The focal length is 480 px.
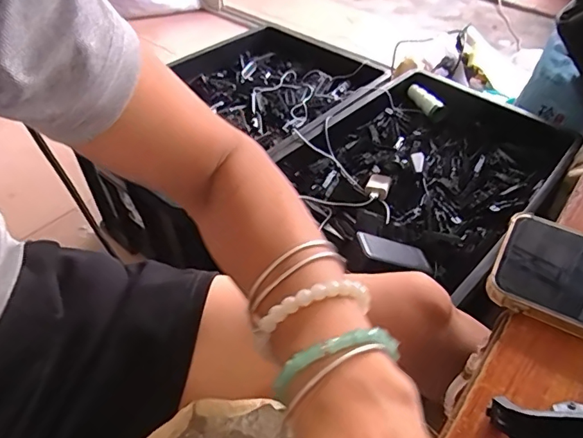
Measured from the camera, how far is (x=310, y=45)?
3.839 ft

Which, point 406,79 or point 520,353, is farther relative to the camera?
point 406,79

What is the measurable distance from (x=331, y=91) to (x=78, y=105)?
905 mm

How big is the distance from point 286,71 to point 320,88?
10.0cm

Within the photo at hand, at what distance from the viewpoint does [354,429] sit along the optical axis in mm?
182

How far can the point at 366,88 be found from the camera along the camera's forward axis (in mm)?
1045

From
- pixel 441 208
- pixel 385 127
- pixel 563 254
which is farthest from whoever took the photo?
pixel 385 127

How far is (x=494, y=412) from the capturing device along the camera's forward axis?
0.239 meters

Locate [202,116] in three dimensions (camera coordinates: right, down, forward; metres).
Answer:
(-0.053, -0.063, 0.299)

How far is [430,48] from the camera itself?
125.4 centimetres

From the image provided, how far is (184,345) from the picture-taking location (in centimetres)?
39.2

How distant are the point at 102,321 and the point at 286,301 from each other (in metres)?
0.214

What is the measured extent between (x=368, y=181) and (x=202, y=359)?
0.550 meters

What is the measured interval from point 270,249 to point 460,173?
723mm

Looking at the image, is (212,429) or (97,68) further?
(212,429)

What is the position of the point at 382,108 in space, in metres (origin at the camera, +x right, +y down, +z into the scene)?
(0.203, -0.244, 1.021)

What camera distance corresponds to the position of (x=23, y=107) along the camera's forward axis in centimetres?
22.9

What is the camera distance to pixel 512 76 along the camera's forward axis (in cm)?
126.7

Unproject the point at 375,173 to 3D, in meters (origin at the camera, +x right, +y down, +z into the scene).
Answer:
(0.160, -0.085, 0.882)

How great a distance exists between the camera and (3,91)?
0.221m

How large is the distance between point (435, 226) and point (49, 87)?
0.676 meters

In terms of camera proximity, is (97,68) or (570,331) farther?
(570,331)

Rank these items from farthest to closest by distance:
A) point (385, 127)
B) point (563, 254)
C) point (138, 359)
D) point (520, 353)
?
point (385, 127) > point (138, 359) > point (563, 254) > point (520, 353)
